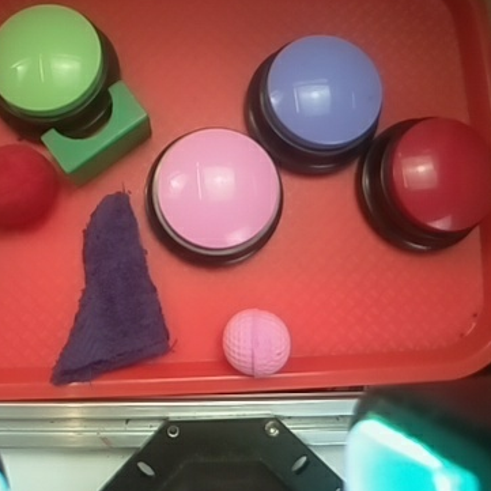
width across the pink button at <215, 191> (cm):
7.7
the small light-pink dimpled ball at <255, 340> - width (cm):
3.9
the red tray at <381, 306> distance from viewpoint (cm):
28.8
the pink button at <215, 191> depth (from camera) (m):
0.257
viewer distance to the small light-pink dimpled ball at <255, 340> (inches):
10.2
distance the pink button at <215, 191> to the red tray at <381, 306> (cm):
13.2
